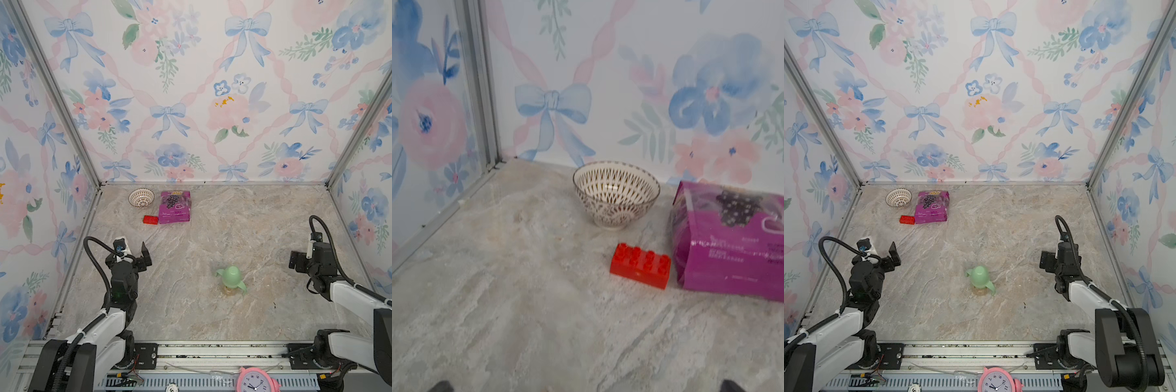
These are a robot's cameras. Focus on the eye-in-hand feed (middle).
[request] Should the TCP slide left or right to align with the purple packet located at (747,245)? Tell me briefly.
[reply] The purple packet located at (747,245)? right.
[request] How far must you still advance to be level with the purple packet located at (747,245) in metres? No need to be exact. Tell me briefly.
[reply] 0.17 meters more.
